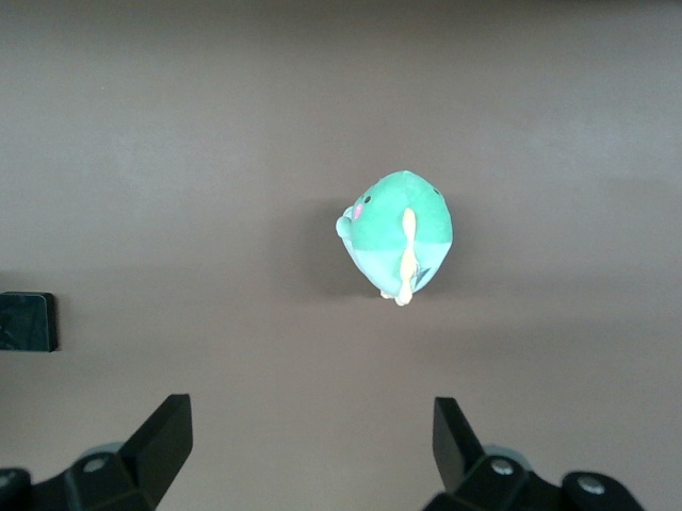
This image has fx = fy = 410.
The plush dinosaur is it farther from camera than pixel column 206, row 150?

No

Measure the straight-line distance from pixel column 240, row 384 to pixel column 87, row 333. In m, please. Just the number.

0.230

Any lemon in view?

No

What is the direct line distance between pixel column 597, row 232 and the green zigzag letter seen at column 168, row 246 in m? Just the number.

Green zigzag letter not visible

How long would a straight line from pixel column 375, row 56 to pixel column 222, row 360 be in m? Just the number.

0.467

